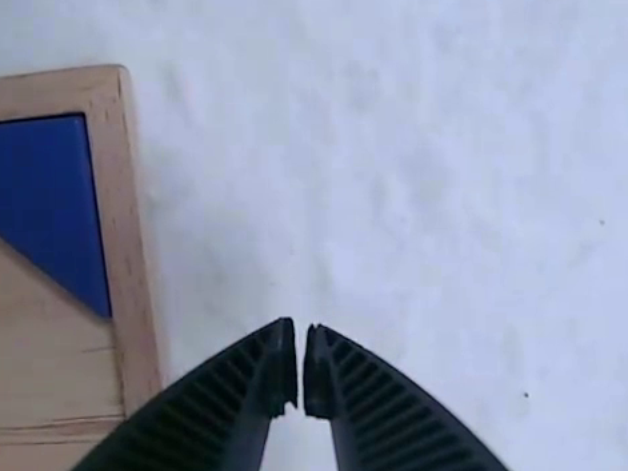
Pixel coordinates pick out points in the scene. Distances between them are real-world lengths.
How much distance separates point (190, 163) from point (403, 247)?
0.057 meters

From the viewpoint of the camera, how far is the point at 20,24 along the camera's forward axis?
5.82 inches

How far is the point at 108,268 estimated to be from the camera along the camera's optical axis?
14.7cm

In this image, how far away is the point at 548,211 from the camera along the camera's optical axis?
148 mm

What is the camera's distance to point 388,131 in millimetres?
148

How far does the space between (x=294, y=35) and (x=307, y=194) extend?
0.125 feet

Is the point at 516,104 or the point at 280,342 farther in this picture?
the point at 516,104

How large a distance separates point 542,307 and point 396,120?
0.060 metres

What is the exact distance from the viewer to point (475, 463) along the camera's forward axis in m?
0.087

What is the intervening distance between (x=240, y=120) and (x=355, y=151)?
0.095 feet

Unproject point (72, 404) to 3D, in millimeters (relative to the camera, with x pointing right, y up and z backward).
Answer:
(-62, -44, -156)

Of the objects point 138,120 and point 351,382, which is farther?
point 138,120

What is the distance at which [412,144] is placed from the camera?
5.82 inches

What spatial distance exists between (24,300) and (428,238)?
0.103 m

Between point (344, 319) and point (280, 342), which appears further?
point (344, 319)

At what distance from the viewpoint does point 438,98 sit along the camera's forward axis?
146 mm

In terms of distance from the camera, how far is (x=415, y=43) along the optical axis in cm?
14.5

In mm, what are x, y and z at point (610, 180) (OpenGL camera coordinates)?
(73, 13, -147)

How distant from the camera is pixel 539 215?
0.487ft

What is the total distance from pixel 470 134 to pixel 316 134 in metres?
0.037

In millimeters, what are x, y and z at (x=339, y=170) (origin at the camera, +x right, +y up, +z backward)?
(6, 16, -149)
